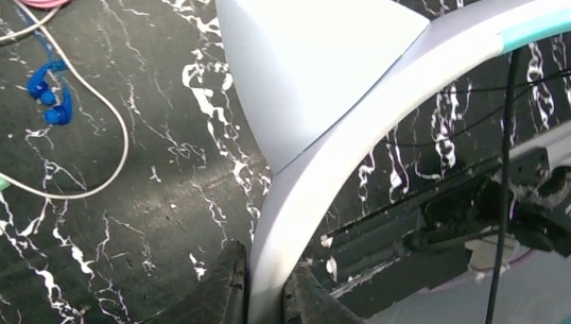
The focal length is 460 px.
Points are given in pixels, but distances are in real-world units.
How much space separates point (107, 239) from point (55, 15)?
0.20 metres

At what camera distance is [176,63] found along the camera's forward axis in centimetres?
42.5

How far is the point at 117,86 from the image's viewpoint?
40.8 cm

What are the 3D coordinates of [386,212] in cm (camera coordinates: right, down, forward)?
(11.7, 6.0, 53.5)

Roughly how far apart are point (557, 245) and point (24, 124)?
0.52 meters

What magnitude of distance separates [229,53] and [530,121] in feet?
1.93

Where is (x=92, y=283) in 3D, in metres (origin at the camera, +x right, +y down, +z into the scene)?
(-0.182, 0.114, 0.419)

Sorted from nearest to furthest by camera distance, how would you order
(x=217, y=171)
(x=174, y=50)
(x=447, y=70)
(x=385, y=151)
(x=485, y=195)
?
1. (x=447, y=70)
2. (x=174, y=50)
3. (x=217, y=171)
4. (x=385, y=151)
5. (x=485, y=195)

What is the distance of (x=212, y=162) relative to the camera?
44.9 centimetres

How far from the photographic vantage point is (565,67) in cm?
61.2

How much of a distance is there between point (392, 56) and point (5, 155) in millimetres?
380

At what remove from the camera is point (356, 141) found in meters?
0.10

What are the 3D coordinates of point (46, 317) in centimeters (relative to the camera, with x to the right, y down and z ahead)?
(-22.2, 14.3, 40.7)

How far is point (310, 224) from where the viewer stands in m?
0.10

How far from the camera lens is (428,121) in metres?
0.54

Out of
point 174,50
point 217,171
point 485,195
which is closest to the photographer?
point 174,50

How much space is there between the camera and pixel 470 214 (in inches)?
22.18

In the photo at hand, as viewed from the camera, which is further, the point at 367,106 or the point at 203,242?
the point at 203,242

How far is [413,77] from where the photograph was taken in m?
0.10

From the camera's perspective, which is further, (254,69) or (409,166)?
(409,166)

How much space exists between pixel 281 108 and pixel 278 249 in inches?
1.27

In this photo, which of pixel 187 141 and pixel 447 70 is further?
pixel 187 141

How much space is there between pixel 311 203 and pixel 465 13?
5.2 centimetres
